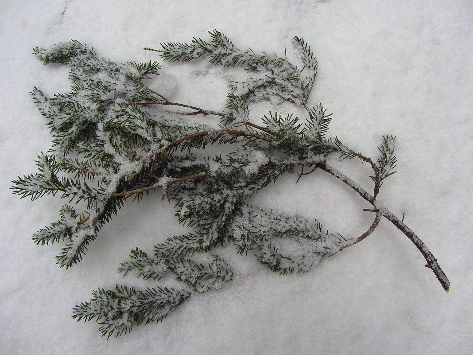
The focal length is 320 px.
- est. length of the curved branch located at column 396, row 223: 21 cm.
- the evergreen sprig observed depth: 38 cm.
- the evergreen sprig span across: 32 cm.
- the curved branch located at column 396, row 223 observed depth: 39 cm.
